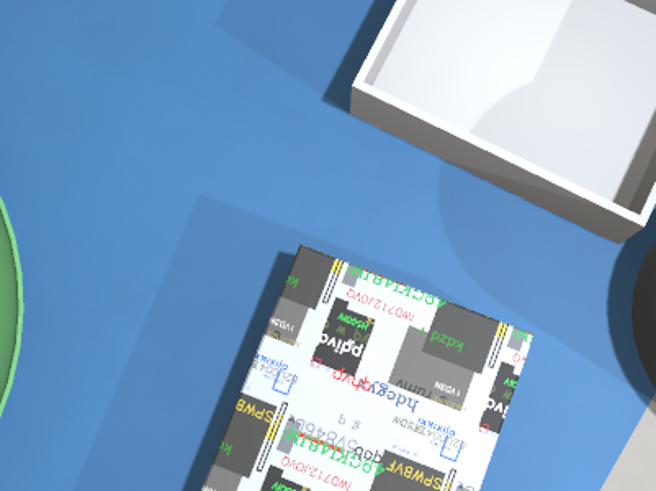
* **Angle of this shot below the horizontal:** 79°
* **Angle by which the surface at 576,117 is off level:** 0°
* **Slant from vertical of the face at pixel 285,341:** 90°
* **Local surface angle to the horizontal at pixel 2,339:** 38°
